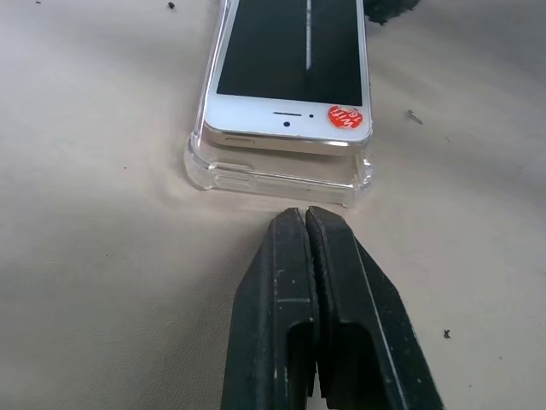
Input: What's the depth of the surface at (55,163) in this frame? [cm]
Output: Roughly 11.3 centimeters.
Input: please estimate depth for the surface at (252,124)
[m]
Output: Roughly 0.104 meters.
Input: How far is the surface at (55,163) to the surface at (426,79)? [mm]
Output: Roughly 144 millimeters.
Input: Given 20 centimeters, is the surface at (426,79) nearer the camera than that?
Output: Yes.
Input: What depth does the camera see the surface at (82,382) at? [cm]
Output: Roughly 8.1 centimeters.
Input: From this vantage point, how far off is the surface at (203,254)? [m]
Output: Roughly 0.102 meters.
